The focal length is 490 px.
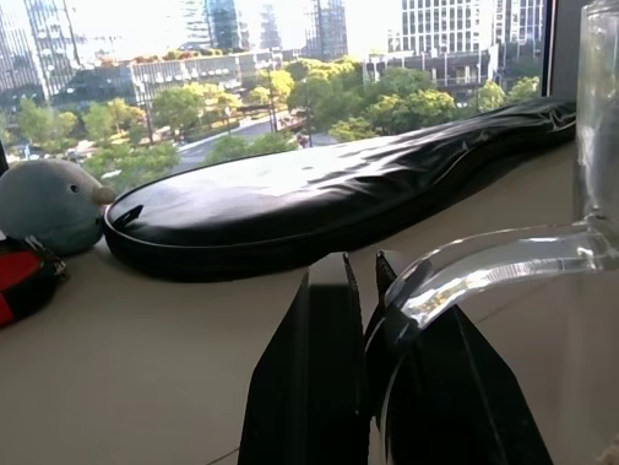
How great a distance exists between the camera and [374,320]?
0.08 meters

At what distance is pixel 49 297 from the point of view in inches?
11.57

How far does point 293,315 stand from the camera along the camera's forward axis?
0.07m

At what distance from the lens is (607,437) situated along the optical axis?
12.7 cm

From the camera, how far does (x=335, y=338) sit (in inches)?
2.70

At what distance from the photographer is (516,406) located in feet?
0.20

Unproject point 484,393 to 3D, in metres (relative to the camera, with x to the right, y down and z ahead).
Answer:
(0.023, 0.021, 0.062)

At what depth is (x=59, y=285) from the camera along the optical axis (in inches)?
12.29

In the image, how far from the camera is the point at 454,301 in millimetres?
74

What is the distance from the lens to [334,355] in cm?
6.6
